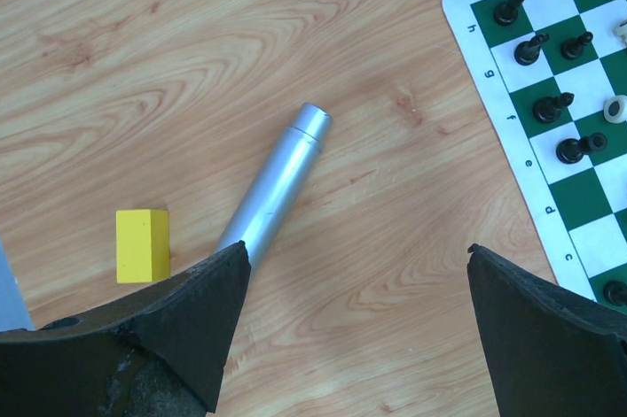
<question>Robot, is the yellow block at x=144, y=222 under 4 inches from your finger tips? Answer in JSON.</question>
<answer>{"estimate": false}</answer>
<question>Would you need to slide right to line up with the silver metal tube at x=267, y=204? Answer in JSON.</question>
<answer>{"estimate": false}</answer>
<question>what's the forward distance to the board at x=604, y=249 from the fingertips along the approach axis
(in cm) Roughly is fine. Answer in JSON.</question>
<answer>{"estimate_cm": 7}</answer>
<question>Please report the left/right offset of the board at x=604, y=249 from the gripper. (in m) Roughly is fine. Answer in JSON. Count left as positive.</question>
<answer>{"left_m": -0.18}</answer>
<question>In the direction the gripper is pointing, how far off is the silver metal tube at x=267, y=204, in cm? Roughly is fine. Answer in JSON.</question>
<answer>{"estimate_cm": 8}</answer>
